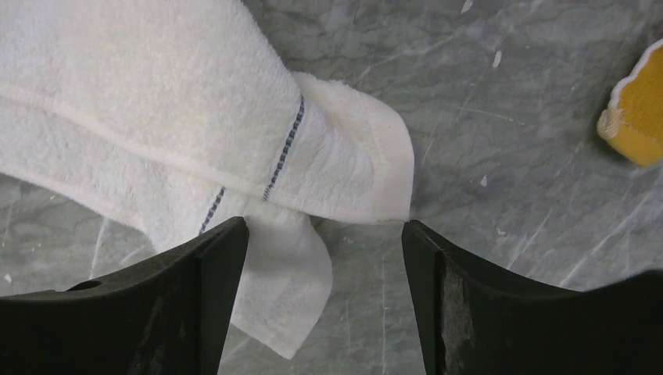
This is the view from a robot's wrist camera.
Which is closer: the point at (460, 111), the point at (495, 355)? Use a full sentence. Weighing the point at (460, 111) against the point at (495, 355) for camera distance, the nearer is the point at (495, 355).
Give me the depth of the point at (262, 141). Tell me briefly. The scene depth at the point at (262, 141) is 13.4 centimeters.
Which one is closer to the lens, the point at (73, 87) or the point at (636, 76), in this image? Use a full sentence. Of the point at (73, 87) and the point at (636, 76), the camera is closer to the point at (73, 87).
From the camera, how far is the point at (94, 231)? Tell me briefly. The scene depth at the point at (94, 231) is 17.2 centimeters.
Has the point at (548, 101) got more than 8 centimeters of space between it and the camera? yes
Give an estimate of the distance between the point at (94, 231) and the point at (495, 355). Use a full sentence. The segment joining the point at (94, 231) and the point at (495, 355) has a length of 18.9 centimeters.
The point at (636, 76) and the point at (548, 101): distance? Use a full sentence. Taking depth into account, the point at (636, 76) and the point at (548, 101) are 4.3 centimeters apart.
